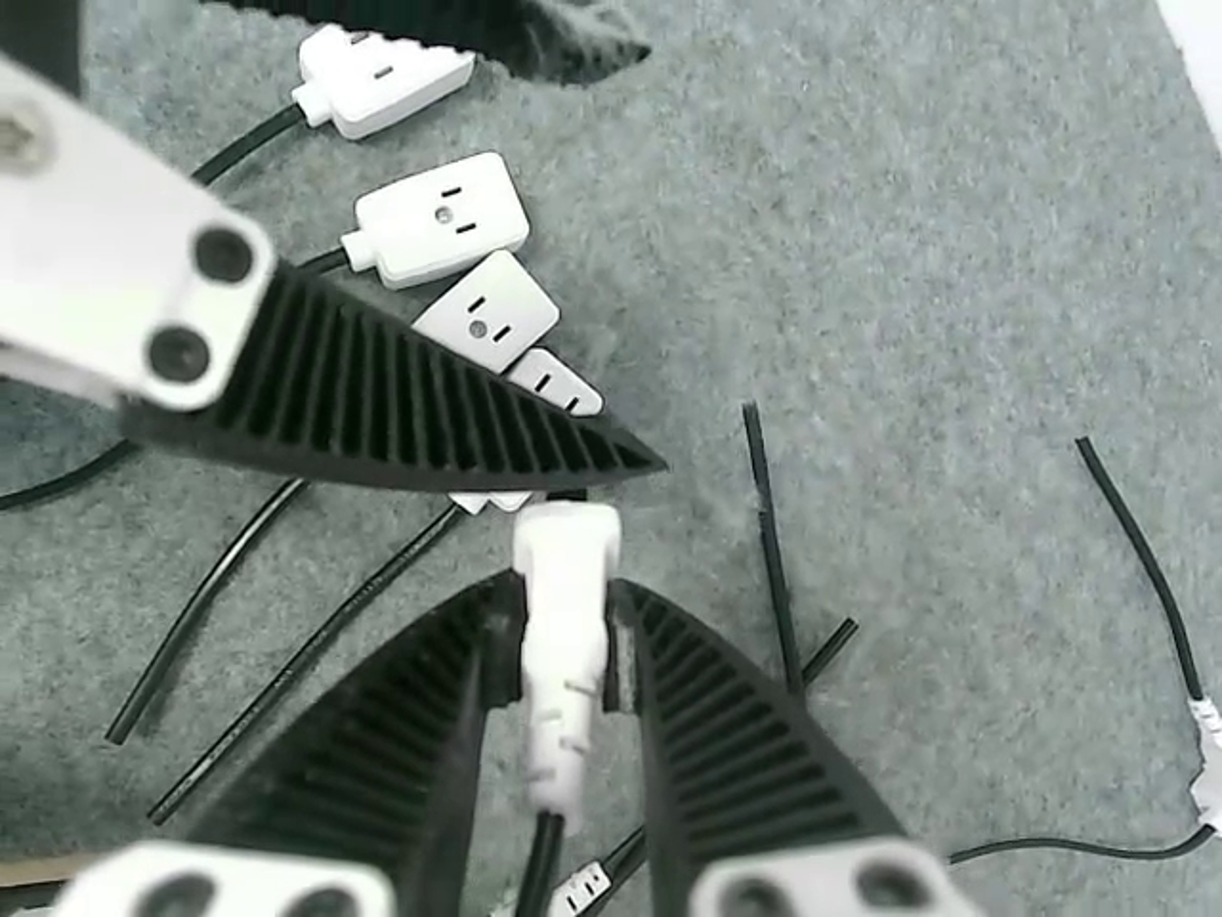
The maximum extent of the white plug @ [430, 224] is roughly 6 centimeters.
